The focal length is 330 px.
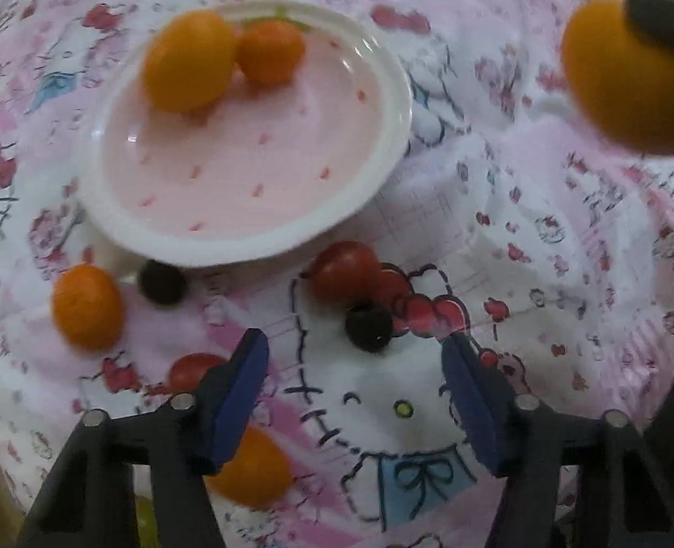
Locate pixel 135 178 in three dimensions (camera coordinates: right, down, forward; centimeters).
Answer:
(-11.6, -5.2, 15.7)

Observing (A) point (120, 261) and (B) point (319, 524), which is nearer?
(B) point (319, 524)

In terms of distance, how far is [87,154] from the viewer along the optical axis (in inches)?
5.44

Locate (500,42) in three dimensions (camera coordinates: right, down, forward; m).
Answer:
(0.128, -0.182, 0.191)

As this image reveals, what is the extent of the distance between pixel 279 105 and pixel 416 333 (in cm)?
15.2

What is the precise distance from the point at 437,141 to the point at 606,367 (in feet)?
0.586

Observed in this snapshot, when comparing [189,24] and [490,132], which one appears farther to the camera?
[490,132]

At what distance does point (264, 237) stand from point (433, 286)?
8.6 cm

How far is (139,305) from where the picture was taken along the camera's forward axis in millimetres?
149

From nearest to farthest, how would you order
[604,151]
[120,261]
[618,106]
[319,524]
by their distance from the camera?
[618,106] → [319,524] → [120,261] → [604,151]

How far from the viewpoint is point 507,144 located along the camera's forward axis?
0.630 ft

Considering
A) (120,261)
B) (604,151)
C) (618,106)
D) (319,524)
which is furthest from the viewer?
(604,151)

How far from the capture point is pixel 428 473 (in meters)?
0.132

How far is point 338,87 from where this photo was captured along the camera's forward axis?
18.2 centimetres

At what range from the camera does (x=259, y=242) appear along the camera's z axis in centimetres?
13.7

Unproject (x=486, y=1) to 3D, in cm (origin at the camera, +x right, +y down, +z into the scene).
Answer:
(13.2, -24.2, 19.7)

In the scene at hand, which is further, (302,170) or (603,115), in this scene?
(302,170)

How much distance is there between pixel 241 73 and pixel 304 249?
5.10 inches

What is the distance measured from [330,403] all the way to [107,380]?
11.8cm

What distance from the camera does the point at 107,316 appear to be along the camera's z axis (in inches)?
5.08

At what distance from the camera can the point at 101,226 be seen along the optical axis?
4.98 inches

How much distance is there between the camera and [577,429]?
0.200 feet

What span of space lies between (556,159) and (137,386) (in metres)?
0.294
